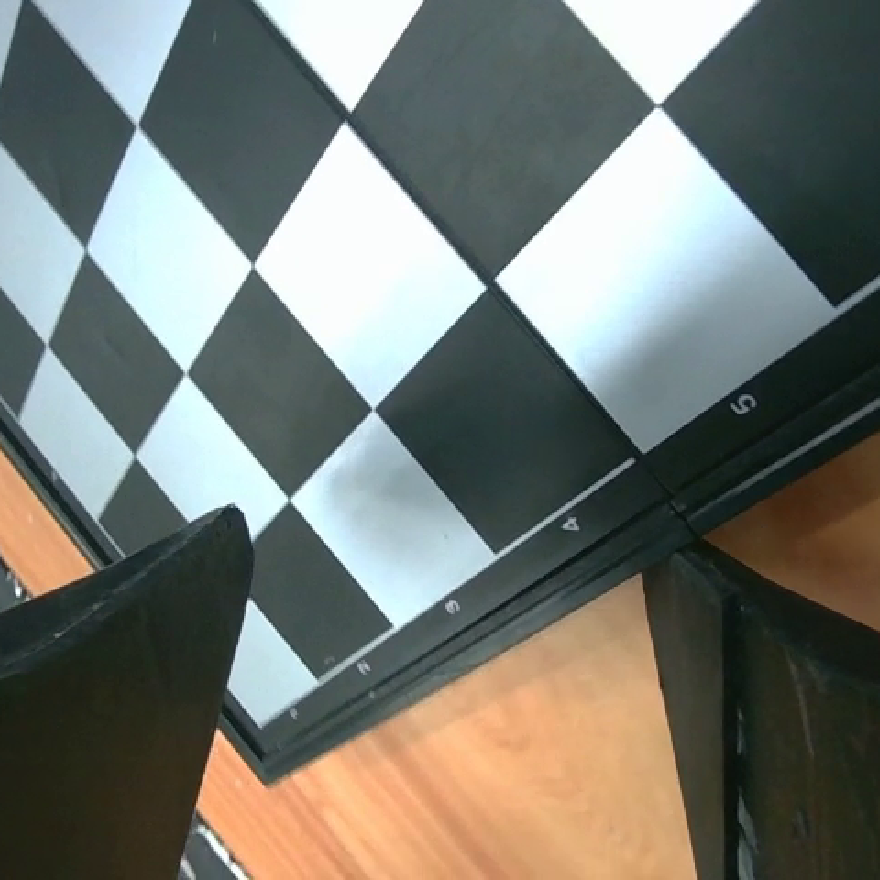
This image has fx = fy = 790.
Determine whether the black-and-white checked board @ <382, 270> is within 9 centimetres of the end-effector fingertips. Yep
